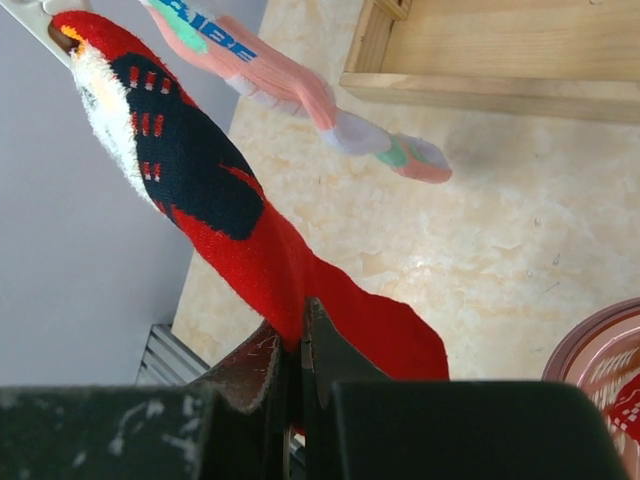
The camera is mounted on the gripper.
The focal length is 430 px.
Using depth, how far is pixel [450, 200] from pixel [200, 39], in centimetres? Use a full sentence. Measured in 3D, the distance from pixel [450, 200] to pixel [200, 39] is 31.6 centimeters.
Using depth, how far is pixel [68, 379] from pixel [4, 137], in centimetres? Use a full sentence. Measured in 3D, the distance from pixel [68, 379] to pixel [4, 137] is 37.3 centimeters.
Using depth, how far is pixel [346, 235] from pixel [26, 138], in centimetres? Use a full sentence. Measured in 3D, the distance from pixel [346, 235] to pixel [26, 138] is 41.4 centimeters.
